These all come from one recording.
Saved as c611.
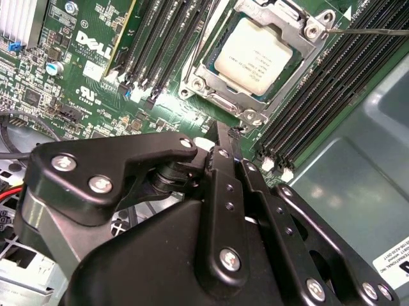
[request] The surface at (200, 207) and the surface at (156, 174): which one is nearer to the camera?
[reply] The surface at (200, 207).
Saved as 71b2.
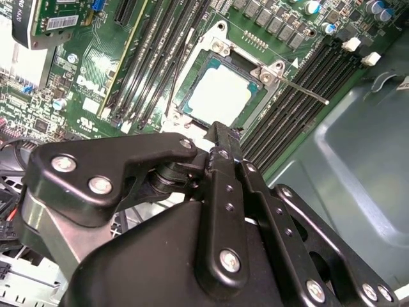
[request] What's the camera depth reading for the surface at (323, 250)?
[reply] 3.8 inches.
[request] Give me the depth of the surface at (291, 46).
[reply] 7.5 inches.
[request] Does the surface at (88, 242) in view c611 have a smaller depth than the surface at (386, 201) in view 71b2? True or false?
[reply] True.
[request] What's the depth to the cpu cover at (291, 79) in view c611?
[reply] 7.2 inches.
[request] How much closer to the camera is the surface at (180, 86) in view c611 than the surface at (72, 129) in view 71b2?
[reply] 2.1 inches.
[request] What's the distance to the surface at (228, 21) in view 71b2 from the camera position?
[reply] 7.5 inches.
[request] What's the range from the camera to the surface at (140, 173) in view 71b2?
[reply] 3.7 inches.
